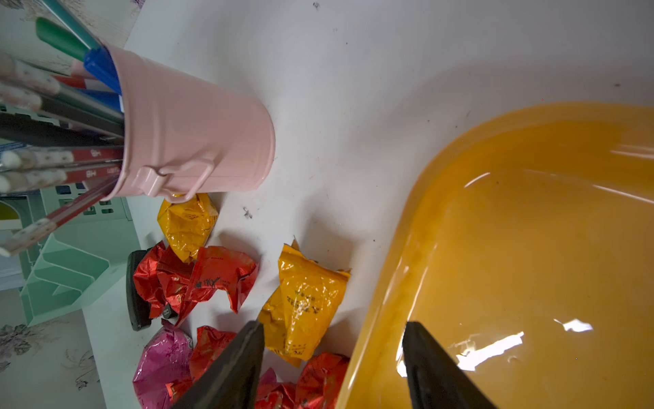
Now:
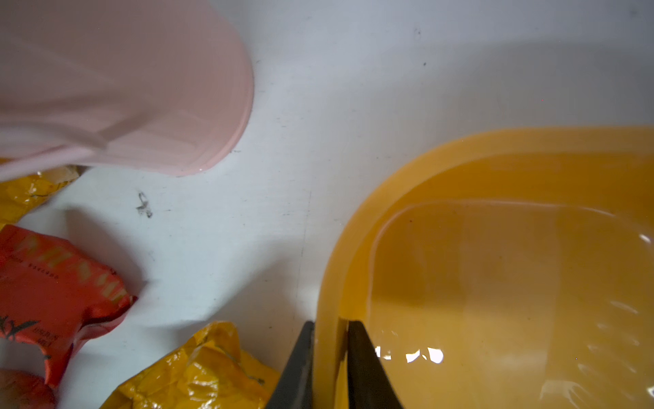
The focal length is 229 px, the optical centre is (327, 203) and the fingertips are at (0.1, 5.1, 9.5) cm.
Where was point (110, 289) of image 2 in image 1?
[245, 259]
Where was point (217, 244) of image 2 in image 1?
[285, 215]
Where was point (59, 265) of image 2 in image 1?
[221, 254]
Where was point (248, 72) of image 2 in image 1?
[264, 114]
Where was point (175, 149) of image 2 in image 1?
[243, 166]
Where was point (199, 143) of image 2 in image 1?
[253, 159]
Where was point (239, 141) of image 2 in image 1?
[275, 152]
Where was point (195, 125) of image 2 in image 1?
[246, 150]
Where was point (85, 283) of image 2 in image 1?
[234, 258]
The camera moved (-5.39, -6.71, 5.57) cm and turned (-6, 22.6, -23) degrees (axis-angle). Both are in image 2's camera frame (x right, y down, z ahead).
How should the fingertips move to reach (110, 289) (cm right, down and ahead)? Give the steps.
Match in image 1: (245, 259)
Lens distortion: small
With the camera's turn undone = (245, 259) rotated by (6, -22.6, 23) degrees = (107, 179)
Disparity in y = 179 - 289 = -110 px
Pixels from centre = 179 - 203 = -24 px
Depth = (focal length * move down - pixels from centre * move ahead) / disparity = (229 * (-6.71) - (-24) * 5.57) / (-110) = (-1536.59 - (-133.68)) / (-110) = -1402.91 / (-110) = 12.8 cm
Right of the camera ≈ -12.1 cm
Down from the camera ≈ 4.5 cm
Offset = (right, down, depth) - fingertips = (-12.1, 4.5, 12.8) - (0.1, 5.1, 9.5) = (-12.2, -0.6, 3.3) cm
If I closed now, would that point be between the fingertips? no
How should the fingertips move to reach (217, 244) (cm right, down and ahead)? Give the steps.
Match in image 1: (285, 215)
Lens distortion: small
With the camera's turn undone = (285, 215) rotated by (6, -22.6, 23) degrees = (184, 151)
Disparity in y = 151 - 244 = -93 px
Pixels from centre = 151 - 203 = -52 px
Depth = (focal length * move down - pixels from centre * move ahead) / disparity = (229 * (-6.71) - (-52) * 5.57) / (-93) = (-1536.59 - (-289.64)) / (-93) = -1246.95 / (-93) = 13.4 cm
Right of the camera = (x - centre x) * depth / focal length = (217 - 327) * 13.4 / 229 = -6.4 cm
Down from the camera = (y - centre y) * depth / focal length = (244 - 203) * 13.4 / 229 = 2.4 cm
Offset = (right, down, depth) - fingertips = (-6.4, 2.4, 13.4) - (0.1, 5.1, 9.5) = (-6.5, -2.7, 3.9) cm
If I closed now, would that point be between the fingertips? no
